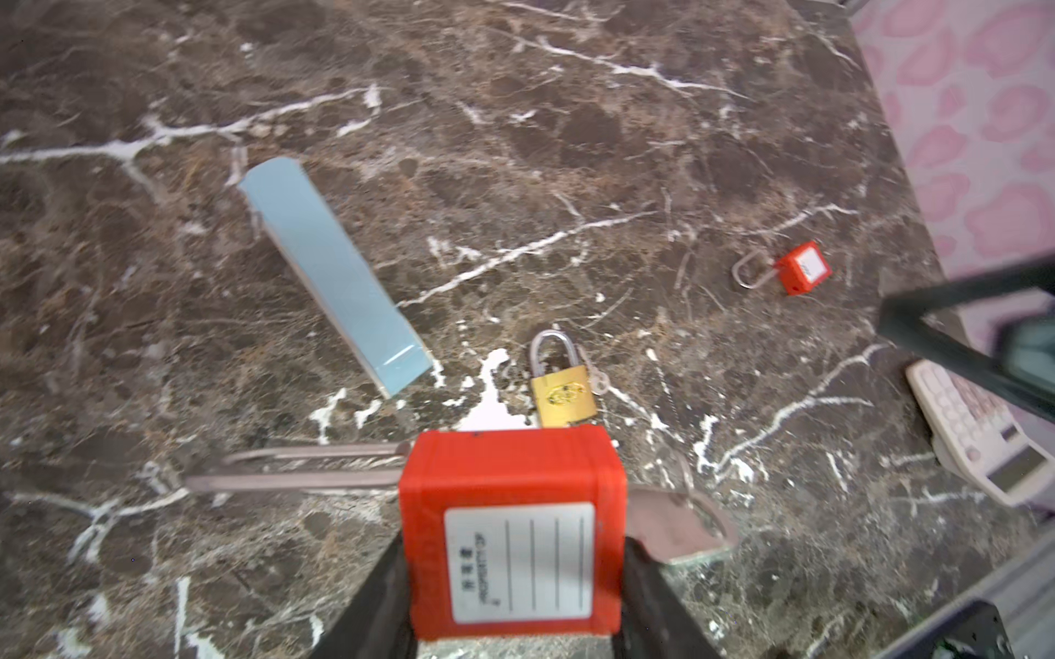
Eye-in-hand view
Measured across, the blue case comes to 36 mm.
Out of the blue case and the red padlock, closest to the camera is the red padlock.
